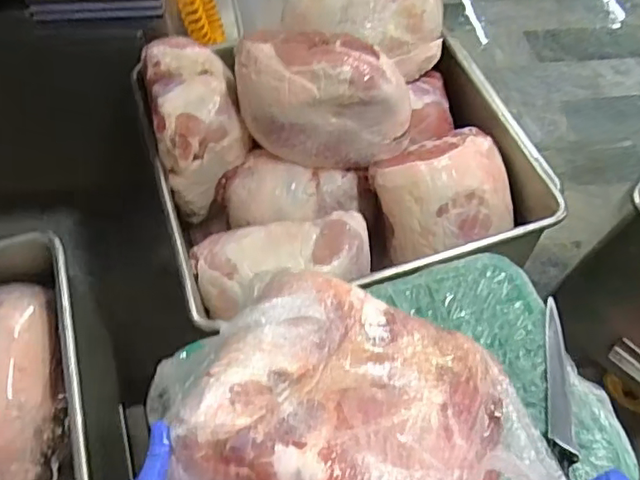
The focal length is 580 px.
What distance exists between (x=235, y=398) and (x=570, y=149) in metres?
1.630

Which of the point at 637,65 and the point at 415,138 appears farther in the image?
the point at 637,65

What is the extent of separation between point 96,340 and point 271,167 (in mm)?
446

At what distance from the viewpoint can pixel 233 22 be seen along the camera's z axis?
1449 mm

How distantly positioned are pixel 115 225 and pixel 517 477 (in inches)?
50.75

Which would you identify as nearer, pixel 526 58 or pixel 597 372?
pixel 597 372

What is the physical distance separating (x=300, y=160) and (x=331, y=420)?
614 millimetres

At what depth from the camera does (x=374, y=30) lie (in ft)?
3.531

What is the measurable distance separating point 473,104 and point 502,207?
23.0 centimetres

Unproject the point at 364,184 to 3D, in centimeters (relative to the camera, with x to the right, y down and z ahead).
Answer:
(8.5, -10.5, 110.4)

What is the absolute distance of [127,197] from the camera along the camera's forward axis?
150.3 cm

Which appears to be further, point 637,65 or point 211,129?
point 637,65

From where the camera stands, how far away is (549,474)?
531mm

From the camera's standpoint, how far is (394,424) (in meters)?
0.556

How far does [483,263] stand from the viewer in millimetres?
839

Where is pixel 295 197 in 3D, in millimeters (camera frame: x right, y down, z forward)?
(-44, -79, 1071)

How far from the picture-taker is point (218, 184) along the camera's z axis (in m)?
1.135

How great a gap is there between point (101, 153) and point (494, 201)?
0.997 metres

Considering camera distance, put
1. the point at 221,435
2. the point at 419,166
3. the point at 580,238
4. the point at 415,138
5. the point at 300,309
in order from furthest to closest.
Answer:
the point at 580,238 → the point at 415,138 → the point at 419,166 → the point at 300,309 → the point at 221,435

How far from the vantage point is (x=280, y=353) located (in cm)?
59.2

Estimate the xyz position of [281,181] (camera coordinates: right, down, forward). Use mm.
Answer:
(-71, -108, 1074)

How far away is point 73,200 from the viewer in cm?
156.8

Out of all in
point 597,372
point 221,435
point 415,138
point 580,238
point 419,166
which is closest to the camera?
point 221,435
